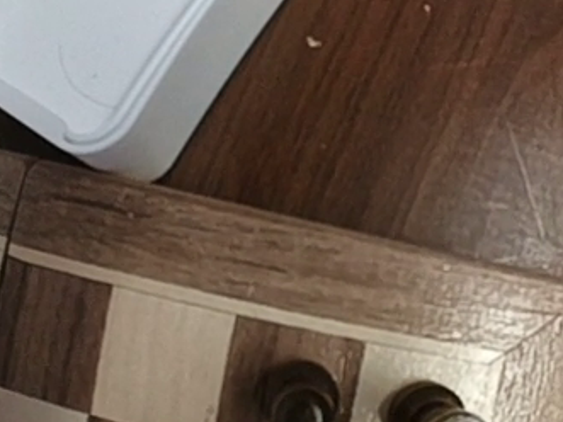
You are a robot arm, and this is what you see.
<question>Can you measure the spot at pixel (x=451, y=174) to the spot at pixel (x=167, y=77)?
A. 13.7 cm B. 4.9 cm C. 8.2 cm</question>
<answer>C</answer>
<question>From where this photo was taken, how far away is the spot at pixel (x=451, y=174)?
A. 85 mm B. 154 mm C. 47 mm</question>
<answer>B</answer>
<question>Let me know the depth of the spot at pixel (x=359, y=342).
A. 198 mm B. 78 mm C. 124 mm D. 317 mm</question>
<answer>C</answer>
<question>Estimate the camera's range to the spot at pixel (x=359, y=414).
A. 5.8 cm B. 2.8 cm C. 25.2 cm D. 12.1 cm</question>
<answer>D</answer>
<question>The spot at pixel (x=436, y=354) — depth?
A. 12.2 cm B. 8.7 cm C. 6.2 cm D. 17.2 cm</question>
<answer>A</answer>
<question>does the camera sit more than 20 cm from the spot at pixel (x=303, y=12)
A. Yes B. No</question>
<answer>B</answer>
